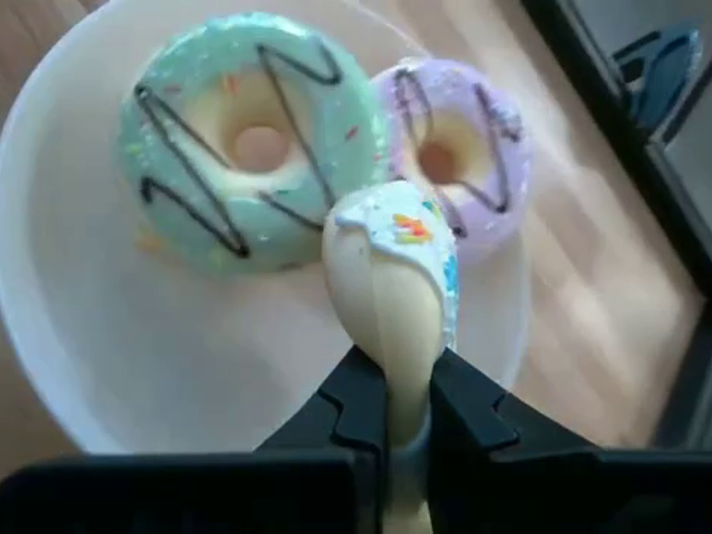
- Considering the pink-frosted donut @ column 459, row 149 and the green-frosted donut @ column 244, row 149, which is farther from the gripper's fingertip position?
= pink-frosted donut
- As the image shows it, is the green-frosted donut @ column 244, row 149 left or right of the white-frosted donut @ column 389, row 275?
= left
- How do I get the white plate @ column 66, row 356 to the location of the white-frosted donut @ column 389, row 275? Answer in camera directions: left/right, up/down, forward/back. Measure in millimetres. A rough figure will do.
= 84 right, 22 up, 40 back
